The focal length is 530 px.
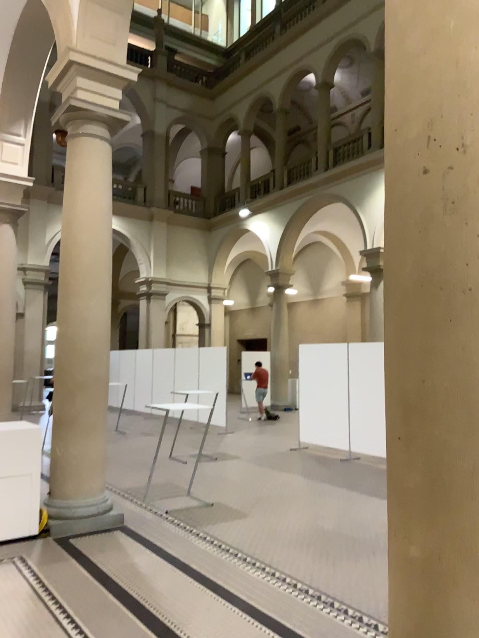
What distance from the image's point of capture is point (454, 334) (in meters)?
1.76

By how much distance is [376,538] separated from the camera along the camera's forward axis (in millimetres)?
4664

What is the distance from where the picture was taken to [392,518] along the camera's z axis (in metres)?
1.93

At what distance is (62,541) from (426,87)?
4.39 metres

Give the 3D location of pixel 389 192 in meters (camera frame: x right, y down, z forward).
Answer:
(0.58, -0.46, 2.05)

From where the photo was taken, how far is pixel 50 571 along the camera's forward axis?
393 cm

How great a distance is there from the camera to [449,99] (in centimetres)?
187

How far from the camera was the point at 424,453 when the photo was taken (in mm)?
1839

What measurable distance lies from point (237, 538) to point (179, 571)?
802 millimetres

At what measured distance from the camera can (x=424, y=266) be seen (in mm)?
1894

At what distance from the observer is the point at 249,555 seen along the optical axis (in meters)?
4.27

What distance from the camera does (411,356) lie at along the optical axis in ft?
6.29

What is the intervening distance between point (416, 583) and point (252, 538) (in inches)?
120

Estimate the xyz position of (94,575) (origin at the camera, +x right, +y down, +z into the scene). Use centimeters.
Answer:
(-104, 191, 386)

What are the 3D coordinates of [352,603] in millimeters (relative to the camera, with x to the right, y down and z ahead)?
(744, 1914, 3506)
